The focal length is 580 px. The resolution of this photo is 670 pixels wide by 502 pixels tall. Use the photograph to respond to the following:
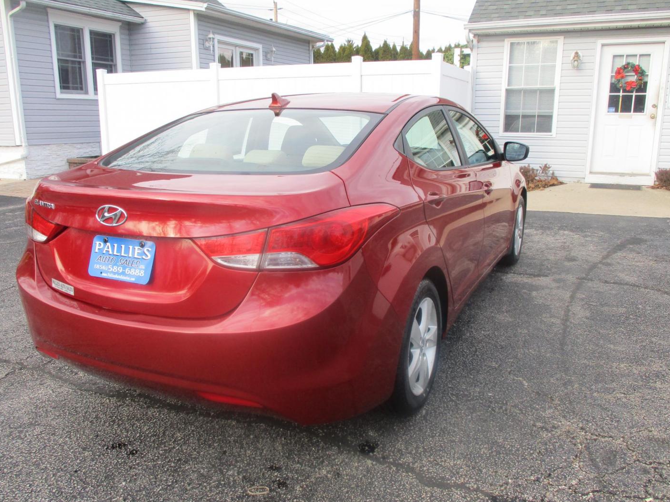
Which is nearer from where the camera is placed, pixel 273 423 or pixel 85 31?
pixel 273 423

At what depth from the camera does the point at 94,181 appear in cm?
236

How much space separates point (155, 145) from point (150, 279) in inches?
45.7

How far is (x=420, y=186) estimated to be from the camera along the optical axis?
2.69 meters

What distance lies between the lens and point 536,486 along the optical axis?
2.18 m

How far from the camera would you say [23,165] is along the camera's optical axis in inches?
471

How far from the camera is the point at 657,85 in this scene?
1008 cm

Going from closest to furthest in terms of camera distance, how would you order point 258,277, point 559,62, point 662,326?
1. point 258,277
2. point 662,326
3. point 559,62

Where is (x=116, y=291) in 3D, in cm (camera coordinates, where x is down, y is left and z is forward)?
(15, 81, 214)

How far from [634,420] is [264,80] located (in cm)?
930

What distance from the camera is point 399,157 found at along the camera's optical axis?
2666 millimetres

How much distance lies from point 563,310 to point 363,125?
229 centimetres

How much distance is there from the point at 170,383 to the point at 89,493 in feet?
1.77

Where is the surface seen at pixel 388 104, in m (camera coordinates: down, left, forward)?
(-0.77, -0.28, 3.03)

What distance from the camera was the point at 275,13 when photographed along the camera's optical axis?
42503 mm

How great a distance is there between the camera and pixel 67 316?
224 cm

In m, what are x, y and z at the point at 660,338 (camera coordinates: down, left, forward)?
(0.55, -2.05, 3.63)

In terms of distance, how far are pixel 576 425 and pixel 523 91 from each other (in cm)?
945

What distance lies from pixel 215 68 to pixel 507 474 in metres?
10.2

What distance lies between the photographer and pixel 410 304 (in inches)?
94.3

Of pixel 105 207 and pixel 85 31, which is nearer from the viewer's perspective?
pixel 105 207

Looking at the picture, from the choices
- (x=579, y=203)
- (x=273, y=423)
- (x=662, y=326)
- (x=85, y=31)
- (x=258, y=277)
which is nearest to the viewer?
(x=258, y=277)

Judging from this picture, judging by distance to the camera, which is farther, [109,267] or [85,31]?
[85,31]
